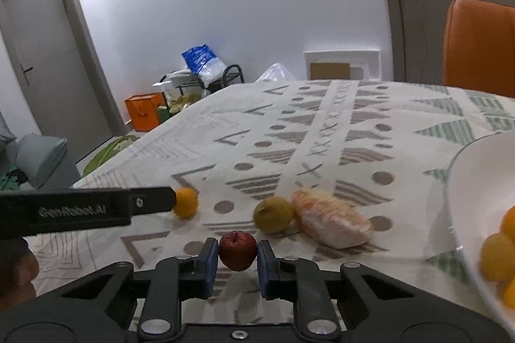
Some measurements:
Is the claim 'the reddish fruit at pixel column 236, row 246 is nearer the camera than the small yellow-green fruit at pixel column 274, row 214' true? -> yes
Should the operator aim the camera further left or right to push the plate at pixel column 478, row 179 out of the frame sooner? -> left
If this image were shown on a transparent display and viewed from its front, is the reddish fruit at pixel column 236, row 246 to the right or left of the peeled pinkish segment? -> left
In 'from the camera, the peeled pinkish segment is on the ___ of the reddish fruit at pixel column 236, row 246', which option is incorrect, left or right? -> left
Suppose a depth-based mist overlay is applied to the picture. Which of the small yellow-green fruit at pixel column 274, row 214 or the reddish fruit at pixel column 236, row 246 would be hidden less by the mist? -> the reddish fruit
